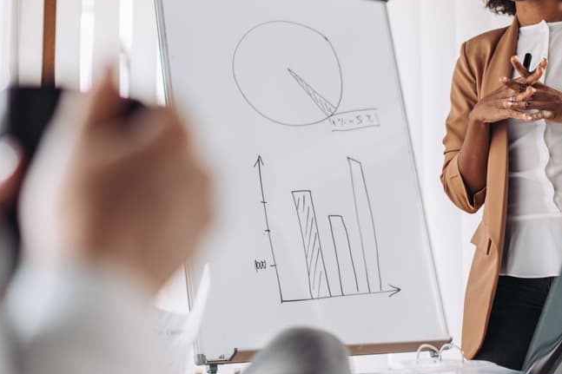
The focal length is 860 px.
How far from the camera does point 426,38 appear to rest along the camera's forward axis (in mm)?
3079

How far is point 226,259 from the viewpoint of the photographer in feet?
6.10

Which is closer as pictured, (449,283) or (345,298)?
(345,298)

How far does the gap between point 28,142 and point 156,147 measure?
29cm

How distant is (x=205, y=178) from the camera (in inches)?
12.6

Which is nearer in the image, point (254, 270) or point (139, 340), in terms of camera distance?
point (139, 340)

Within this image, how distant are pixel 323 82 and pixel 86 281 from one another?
6.09ft

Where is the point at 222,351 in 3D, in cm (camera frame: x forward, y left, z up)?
(175, 12, -33)

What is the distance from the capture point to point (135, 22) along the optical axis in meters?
3.07

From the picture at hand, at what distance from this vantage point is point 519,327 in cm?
164

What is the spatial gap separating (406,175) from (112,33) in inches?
55.8

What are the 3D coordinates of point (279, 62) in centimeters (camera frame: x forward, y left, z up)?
(209, 0, 30)

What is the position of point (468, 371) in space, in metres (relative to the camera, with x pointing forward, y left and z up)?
(1.19, -0.26, -0.26)

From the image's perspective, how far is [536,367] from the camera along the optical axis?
3.38 ft

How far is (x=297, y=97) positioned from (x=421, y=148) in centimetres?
105

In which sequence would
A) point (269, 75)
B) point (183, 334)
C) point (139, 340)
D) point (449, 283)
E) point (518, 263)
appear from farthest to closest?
point (449, 283) > point (269, 75) > point (518, 263) > point (183, 334) > point (139, 340)

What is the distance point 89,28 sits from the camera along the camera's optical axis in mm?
3108

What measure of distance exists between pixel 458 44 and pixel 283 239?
1472 mm

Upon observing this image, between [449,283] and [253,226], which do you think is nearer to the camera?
[253,226]

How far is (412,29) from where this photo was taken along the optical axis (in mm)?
3075

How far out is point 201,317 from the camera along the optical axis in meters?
1.76

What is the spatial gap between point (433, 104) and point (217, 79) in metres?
1.23

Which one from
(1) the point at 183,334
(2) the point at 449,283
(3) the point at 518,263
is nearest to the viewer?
(1) the point at 183,334
